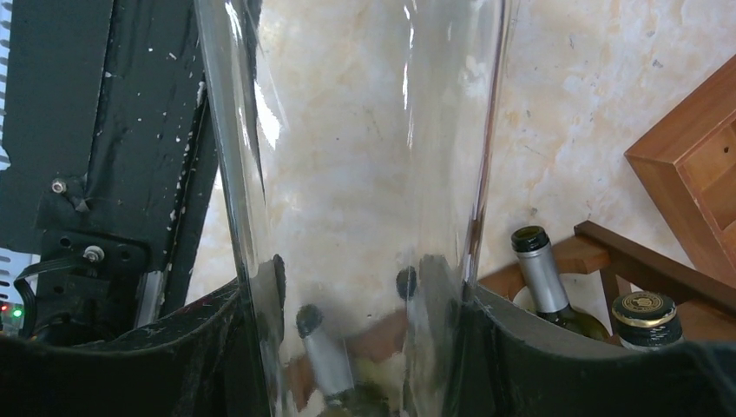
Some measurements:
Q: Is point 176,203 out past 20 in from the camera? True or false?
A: false
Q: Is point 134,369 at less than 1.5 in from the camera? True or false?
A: false
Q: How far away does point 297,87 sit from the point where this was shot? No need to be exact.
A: 11 in
